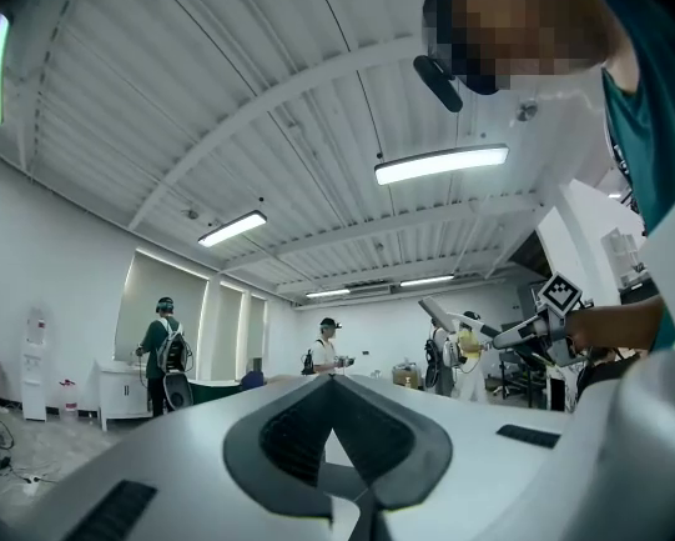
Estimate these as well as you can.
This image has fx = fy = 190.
Of the spot at 387,374 and the spot at 291,345, the one nearer the lens is the spot at 387,374.
From where the picture was taken, the spot at 431,302 is about 0.4 m away.
From the viewpoint of this photo, the spot at 313,135 is 1.4 m away.
The range from the camera to the spot at 398,178 is 1.5 m.
The estimated distance from the spot at 313,135 to the spot at 387,374 is 5.2 m.
Straight-line distance, the spot at 469,144 to the spot at 288,160: 1.7 m.
As the crow flies, the spot at 398,178 to the spot at 291,345 is 5.2 m.
The distance from the camera to the spot at 288,160 is 1.6 m.
